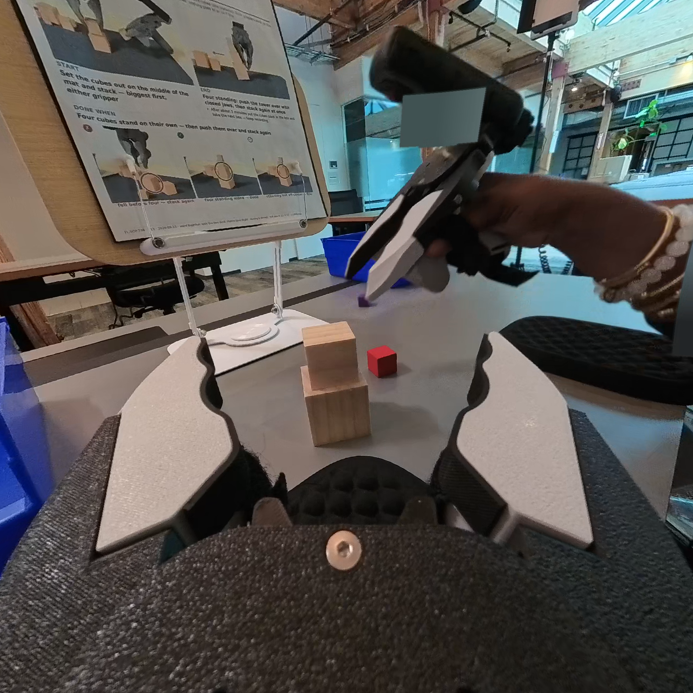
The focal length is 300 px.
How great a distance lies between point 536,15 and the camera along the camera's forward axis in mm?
1568

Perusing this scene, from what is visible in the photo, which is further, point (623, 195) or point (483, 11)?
point (483, 11)

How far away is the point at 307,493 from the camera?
0.610 feet

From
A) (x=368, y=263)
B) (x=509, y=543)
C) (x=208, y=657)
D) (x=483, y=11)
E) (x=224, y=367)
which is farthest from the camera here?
(x=483, y=11)

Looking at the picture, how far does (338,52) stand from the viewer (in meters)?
4.76

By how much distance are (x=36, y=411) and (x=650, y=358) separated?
602mm

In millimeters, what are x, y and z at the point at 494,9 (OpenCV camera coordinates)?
(2133, -4847, 4235)

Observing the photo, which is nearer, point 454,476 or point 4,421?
point 454,476

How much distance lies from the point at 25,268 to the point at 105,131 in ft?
5.11

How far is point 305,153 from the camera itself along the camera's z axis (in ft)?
1.45

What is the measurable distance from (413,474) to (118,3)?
1.739ft

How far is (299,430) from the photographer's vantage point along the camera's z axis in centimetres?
26.7

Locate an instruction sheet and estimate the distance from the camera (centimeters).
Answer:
(176, 107), 33.7 centimeters

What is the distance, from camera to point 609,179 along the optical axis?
4.61 m

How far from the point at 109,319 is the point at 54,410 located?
3.52 m

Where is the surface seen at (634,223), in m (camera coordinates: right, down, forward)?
(0.211, -0.089, 0.215)

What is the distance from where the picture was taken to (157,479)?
6.6 cm

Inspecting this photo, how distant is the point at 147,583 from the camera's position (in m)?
0.05
